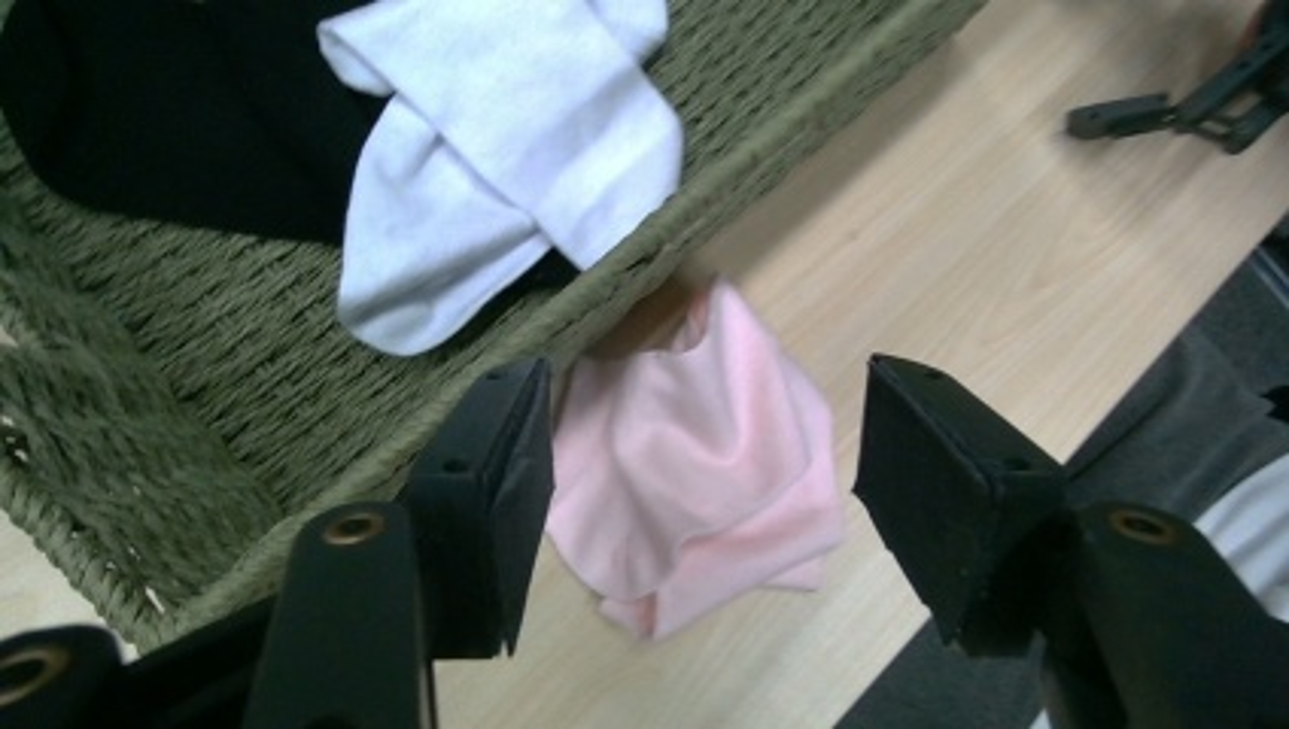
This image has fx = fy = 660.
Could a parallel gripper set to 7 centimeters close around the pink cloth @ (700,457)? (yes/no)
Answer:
No.
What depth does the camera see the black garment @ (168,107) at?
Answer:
24.0 centimeters.
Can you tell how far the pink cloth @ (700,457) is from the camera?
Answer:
25.2 centimeters.
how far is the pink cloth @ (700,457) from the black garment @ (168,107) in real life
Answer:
23.5 centimeters.
